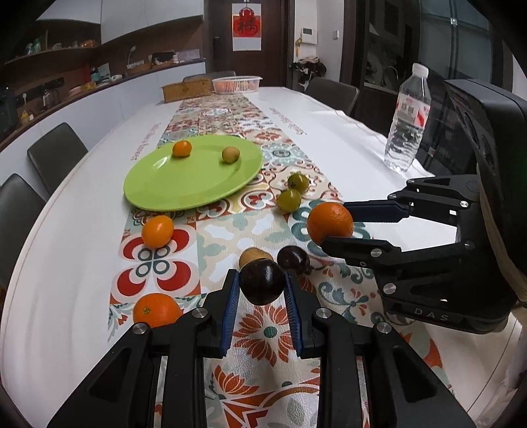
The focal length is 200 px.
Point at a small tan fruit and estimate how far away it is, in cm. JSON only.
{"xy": [231, 153], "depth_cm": 29.6}
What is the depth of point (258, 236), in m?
0.21
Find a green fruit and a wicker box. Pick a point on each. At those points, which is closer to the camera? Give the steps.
Green fruit: at (288, 201), depth ≈ 22.2 cm
Wicker box: at (194, 88), depth ≈ 81.9 cm
Comparison: 22.2 < 81.9
Closer: green fruit
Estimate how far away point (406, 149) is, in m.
0.29
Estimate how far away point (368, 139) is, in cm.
44.1
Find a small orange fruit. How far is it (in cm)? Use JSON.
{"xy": [328, 219], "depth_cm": 15.2}
